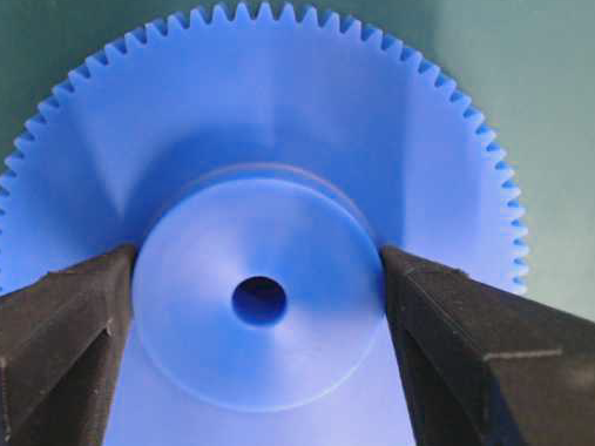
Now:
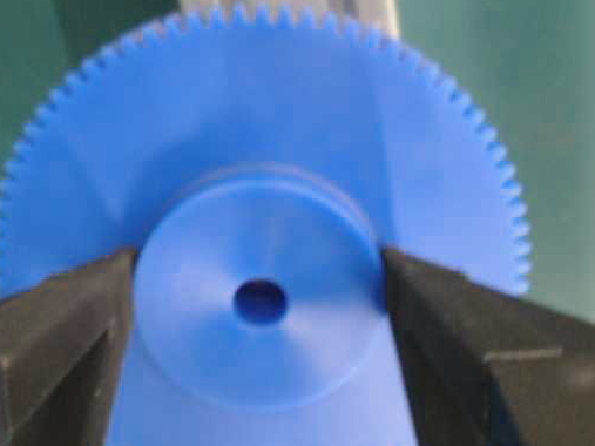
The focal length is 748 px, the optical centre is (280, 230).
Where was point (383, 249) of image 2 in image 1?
moved
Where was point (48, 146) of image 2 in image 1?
moved
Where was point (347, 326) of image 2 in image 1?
moved
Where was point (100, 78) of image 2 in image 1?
moved
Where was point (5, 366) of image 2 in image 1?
on the gripper
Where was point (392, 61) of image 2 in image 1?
moved
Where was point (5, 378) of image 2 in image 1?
on the gripper
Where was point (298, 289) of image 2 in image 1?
moved
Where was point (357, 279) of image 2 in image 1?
moved
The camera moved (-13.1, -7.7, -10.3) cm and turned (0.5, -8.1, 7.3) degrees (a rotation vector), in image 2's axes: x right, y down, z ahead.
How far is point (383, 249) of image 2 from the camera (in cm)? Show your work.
Match in image 1: it moved, so can't triangulate
Estimated depth ≈ 15.8 cm
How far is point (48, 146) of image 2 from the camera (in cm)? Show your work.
Match in image 1: it moved, so can't triangulate
Estimated depth ≈ 15.8 cm
